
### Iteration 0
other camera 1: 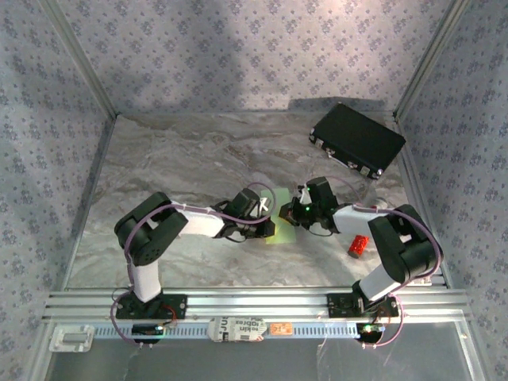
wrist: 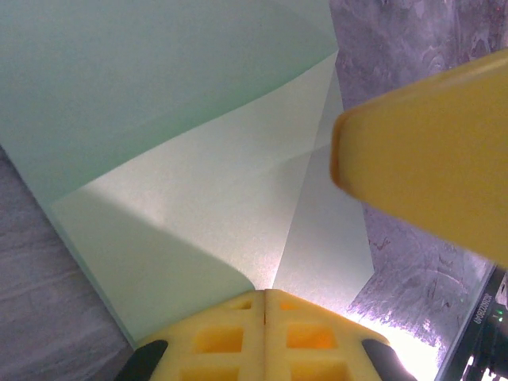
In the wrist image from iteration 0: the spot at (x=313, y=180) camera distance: 10.8 centimetres

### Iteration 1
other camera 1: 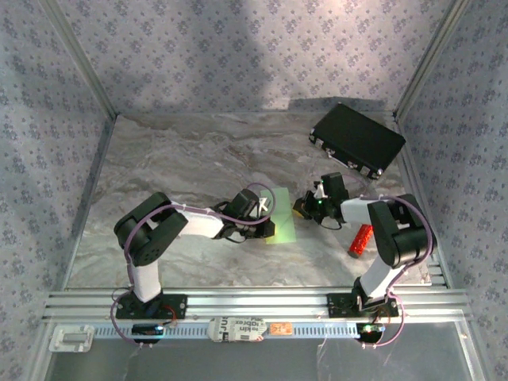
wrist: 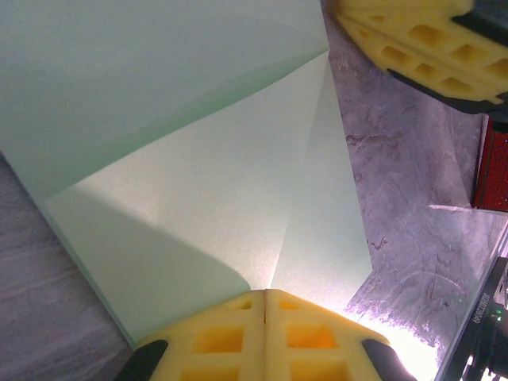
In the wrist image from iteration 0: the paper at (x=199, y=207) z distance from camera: 7.8 centimetres
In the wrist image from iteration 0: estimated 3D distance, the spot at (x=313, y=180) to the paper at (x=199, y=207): 4.6 centimetres
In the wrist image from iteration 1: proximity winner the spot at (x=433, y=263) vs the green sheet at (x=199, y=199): the green sheet at (x=199, y=199)
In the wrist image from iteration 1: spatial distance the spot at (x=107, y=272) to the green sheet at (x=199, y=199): 2.6 centimetres
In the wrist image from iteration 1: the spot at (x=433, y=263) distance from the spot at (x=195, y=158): 19.3 centimetres
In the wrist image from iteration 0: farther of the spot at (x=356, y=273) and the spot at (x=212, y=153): the spot at (x=356, y=273)
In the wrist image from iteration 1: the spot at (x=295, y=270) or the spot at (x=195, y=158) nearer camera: the spot at (x=195, y=158)
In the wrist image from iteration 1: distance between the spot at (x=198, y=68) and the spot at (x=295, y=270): 7.1 centimetres
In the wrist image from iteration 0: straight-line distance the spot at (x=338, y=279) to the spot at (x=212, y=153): 7.8 centimetres
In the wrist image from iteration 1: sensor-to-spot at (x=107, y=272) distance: 6.4 centimetres
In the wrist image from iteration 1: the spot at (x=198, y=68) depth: 7.6 centimetres
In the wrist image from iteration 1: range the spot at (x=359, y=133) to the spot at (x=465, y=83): 3.9 centimetres
